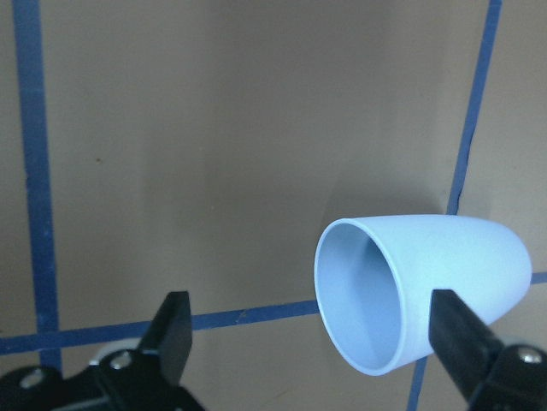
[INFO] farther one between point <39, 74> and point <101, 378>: Point <39, 74>
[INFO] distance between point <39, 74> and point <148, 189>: 6.7 cm
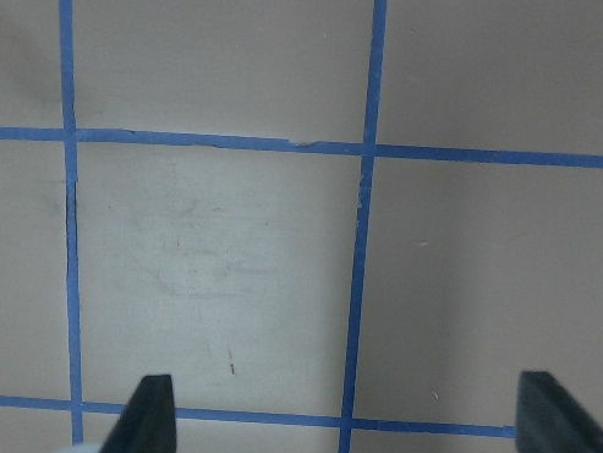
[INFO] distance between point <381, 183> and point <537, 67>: 14.7 cm
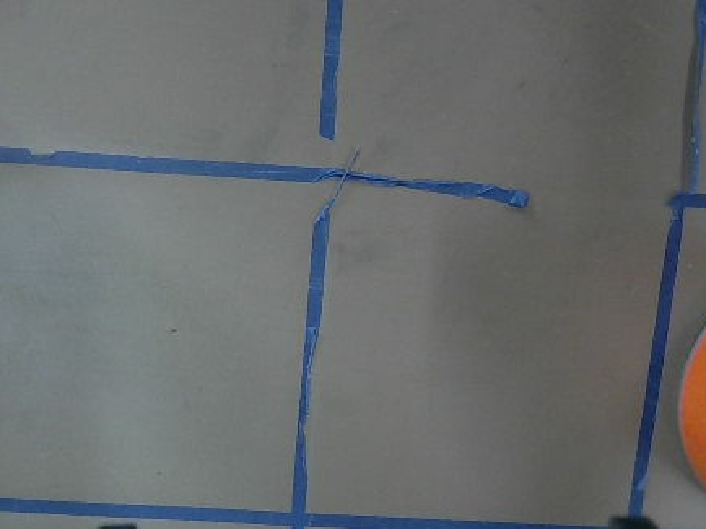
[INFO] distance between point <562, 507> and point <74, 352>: 35.4 cm
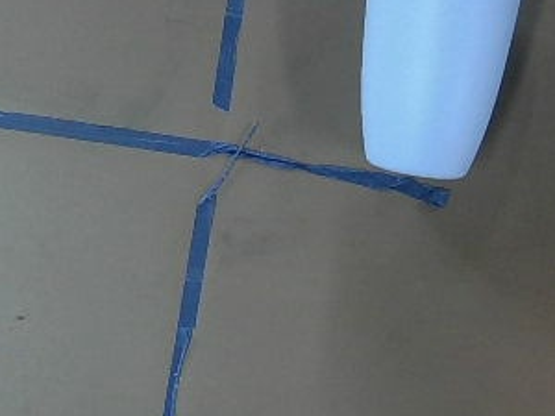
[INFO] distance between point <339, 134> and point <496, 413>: 18.5 cm
